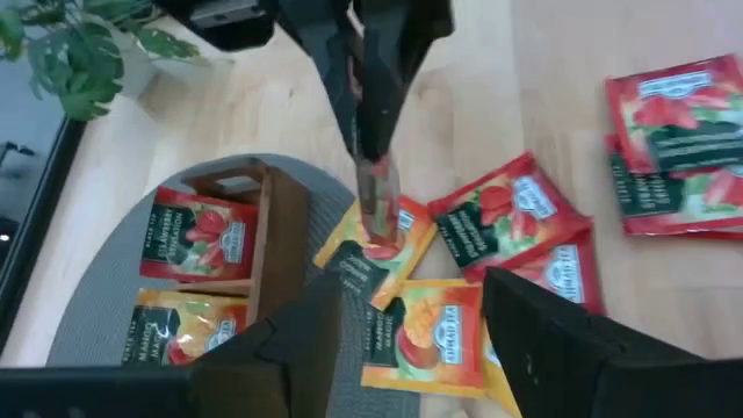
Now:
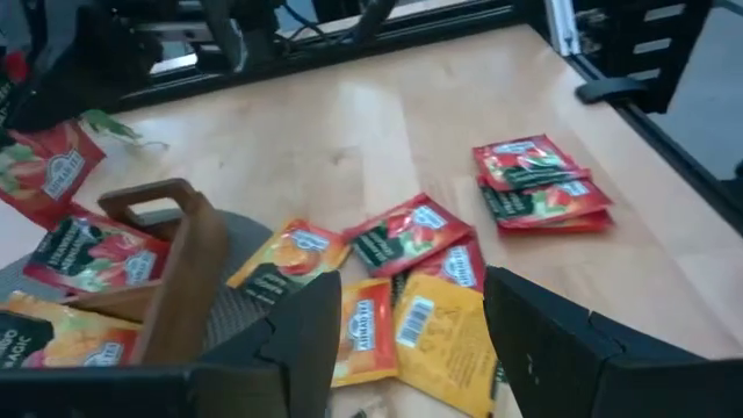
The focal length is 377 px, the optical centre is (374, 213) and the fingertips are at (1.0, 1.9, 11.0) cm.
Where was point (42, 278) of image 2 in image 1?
[157, 273]
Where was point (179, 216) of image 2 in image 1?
[257, 188]
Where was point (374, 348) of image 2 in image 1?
[461, 363]
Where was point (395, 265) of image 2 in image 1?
[488, 264]
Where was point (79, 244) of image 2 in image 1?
[177, 231]
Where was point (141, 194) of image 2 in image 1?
[221, 174]
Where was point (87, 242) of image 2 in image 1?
[183, 226]
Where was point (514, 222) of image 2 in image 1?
[649, 223]
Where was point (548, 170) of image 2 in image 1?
[721, 136]
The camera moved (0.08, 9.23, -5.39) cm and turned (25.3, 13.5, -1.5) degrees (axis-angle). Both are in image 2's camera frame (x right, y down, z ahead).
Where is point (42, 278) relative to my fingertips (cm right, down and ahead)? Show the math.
In image 1: (157, 273)
Lens distortion: small
With the camera's turn undone = (157, 273) rotated by (-25.3, -13.5, 1.5) degrees = (-61, 500)
Disparity in y = 500 - 278 = 222 px
Pixels from centre = 500 - 213 = 287 px
Depth = (focal length × move down - pixels from centre × move ahead) / disparity = (377 × 9.23 - 287 × (-5.39)) / 222 = (3479.71 - (-1546.93)) / 222 = 5026.64 / 222 = 22.6 cm
Right of the camera ≈ -20.2 cm
Down from the camera ≈ 4.0 cm
From the fingertips = (right, down, depth) - fingertips = (-20.2, 4.0, 22.6) - (1.0, 1.9, 11.0) = (-21.2, 2.1, 11.6) cm
Is that point where the fingertips would close? no
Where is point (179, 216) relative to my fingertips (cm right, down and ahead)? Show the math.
In image 1: (257, 188)
Lens distortion: small
With the camera's turn undone = (257, 188) rotated by (-25.3, -13.5, 1.5) degrees = (133, 365)
Disparity in y = 365 - 216 = 149 px
Pixels from centre = 365 - 213 = 152 px
Depth = (focal length × move down - pixels from centre × move ahead) / disparity = (377 × 9.23 - 152 × (-5.39)) / 149 = (3479.71 - (-819.28)) / 149 = 4298.99 / 149 = 28.9 cm
Right of the camera ≈ -15.1 cm
Down from the camera ≈ 0.3 cm
From the fingertips = (right, down, depth) - fingertips = (-15.1, 0.3, 28.9) - (1.0, 1.9, 11.0) = (-16.1, -1.6, 17.9) cm
Is that point where the fingertips would close? no
